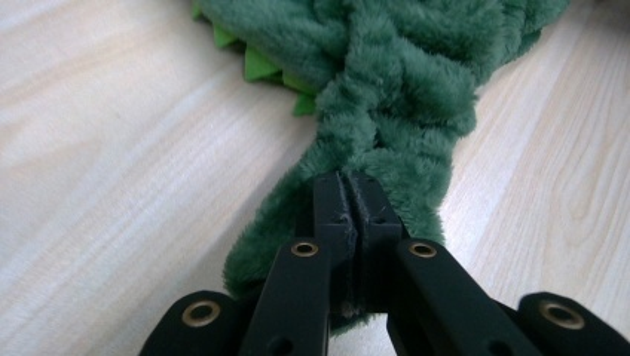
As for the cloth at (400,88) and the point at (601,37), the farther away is the point at (601,37).
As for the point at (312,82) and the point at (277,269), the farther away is the point at (312,82).
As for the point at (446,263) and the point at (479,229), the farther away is the point at (479,229).
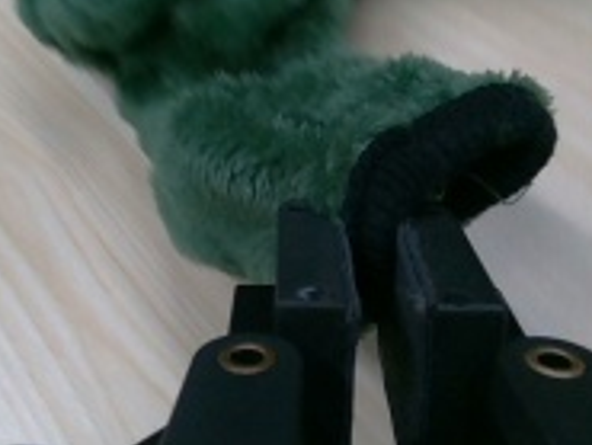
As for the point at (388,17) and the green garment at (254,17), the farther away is the point at (388,17).
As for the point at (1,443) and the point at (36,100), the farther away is the point at (36,100).
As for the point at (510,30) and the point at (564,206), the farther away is the point at (510,30).
